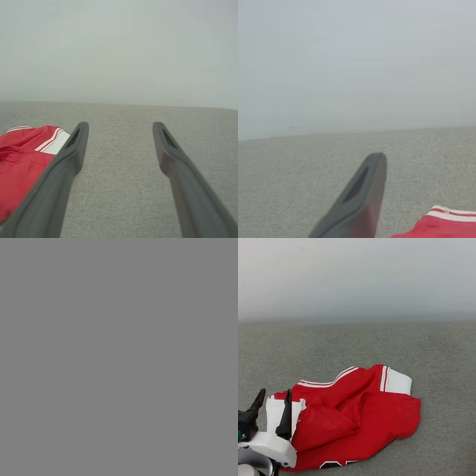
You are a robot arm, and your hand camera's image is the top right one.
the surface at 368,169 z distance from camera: 9.5 cm
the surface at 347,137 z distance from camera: 47.7 cm
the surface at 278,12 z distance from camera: 59.1 cm
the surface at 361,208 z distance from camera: 8.1 cm
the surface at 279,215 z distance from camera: 33.4 cm
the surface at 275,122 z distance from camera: 70.0 cm
